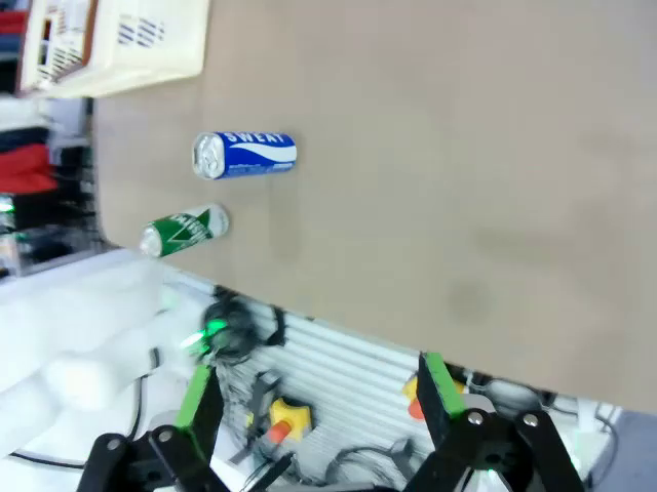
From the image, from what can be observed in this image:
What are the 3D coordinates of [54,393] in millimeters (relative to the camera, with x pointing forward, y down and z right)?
(527, 265, -520)

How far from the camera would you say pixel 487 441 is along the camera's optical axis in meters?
0.102

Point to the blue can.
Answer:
[244,154]

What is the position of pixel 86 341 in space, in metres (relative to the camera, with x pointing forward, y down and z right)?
(1.535, 0.442, -1.210)

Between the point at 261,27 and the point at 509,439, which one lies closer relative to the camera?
the point at 509,439

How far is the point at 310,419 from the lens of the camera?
777 millimetres

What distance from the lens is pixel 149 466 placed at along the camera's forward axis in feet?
0.333

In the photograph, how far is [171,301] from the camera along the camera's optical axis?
91.1 centimetres

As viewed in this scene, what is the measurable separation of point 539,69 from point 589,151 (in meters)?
0.097

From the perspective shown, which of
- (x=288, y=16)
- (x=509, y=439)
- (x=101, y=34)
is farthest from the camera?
(x=288, y=16)

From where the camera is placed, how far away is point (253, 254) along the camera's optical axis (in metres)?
0.545

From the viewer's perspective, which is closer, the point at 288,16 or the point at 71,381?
the point at 288,16

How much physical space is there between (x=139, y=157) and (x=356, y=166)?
46.1cm

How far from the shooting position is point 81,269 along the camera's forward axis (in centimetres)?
160.5

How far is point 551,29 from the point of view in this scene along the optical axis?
0.279 m

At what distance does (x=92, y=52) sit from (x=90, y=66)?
0.020 m

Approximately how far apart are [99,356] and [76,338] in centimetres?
118.1

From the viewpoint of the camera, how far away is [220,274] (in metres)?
0.595
